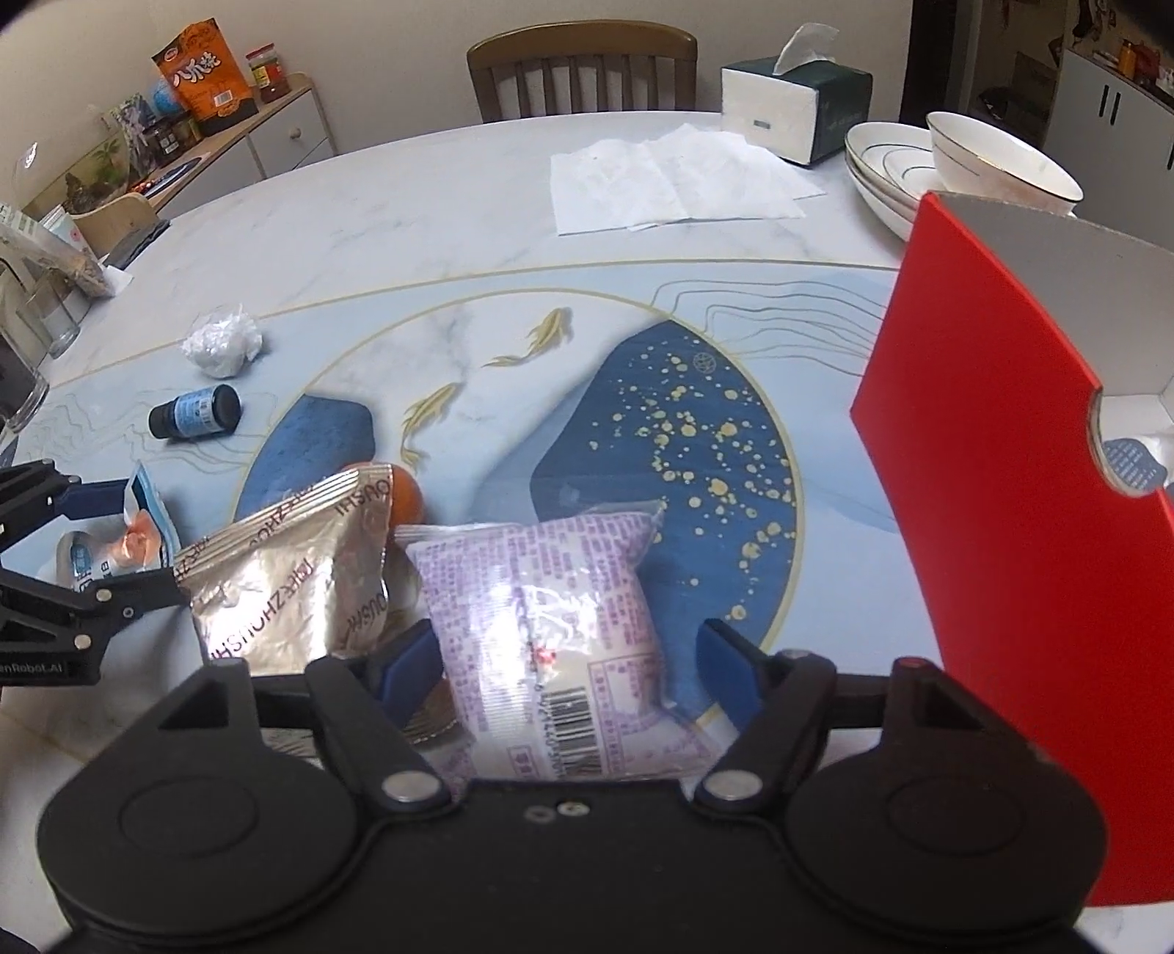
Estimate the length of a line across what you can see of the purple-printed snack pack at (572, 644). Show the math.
Real size ≈ 5.1 cm
Edge pixels: (447, 675), (653, 625)
Size in the image = √((653 − 447)² + (675 − 625)²) = 212 px
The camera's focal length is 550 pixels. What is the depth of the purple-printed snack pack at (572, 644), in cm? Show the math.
Distance from the camera = focal length × real size / size in the image = 550 × 5.1 / 212 = 13.2 cm
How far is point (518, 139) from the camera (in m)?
0.427
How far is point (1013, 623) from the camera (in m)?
0.117
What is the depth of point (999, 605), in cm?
12.5
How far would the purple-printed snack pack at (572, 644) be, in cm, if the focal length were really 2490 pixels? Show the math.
Distance from the camera = focal length × real size / size in the image = 2490 × 5.1 / 212 = 59.9 cm
